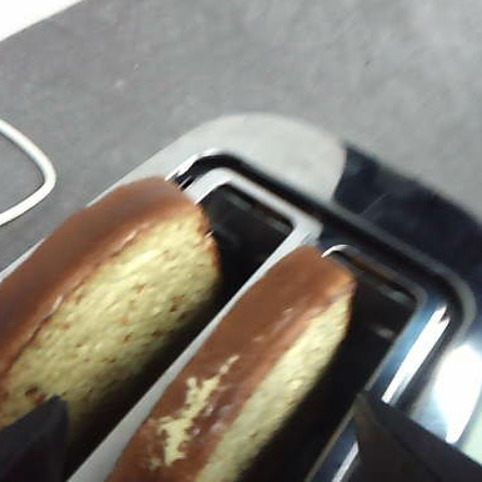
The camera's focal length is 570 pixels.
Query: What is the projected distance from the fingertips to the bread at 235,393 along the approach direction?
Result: 0.010m
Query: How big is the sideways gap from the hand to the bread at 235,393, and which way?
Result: right 0.004m
